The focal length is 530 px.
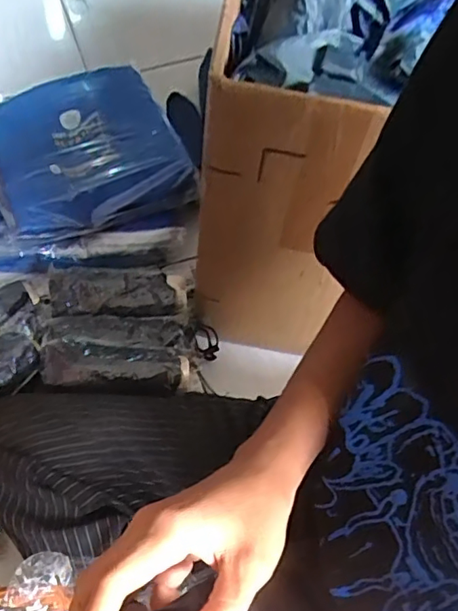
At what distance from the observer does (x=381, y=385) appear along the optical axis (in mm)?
302

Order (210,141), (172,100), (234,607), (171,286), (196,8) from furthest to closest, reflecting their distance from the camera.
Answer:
(196,8) → (172,100) → (171,286) → (210,141) → (234,607)

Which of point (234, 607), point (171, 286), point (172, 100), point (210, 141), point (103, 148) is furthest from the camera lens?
point (172, 100)

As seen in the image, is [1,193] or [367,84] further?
[1,193]

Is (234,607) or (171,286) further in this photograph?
(171,286)

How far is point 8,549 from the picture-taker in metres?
0.545

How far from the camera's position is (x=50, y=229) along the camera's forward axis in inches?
29.13

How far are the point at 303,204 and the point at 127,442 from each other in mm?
277

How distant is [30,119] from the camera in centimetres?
83.9

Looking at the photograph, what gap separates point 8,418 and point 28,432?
1.23 inches

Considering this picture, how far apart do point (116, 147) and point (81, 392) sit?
1.220ft

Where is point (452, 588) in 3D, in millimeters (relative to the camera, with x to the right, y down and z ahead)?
(121, 152, 272)

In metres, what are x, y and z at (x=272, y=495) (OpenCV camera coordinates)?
(0.024, 0.103, 0.275)

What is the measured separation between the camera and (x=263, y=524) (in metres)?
0.259

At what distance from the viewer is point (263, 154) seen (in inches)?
20.74

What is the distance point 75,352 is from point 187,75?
2.010 feet

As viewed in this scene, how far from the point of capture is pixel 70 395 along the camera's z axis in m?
0.575

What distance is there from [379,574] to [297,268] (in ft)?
1.214

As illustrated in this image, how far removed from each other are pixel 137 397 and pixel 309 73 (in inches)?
12.93

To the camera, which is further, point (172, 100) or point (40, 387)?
point (172, 100)

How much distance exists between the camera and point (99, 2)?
1.231 meters

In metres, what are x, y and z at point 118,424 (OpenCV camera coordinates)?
(-0.114, 0.125, 0.534)

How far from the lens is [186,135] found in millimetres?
961
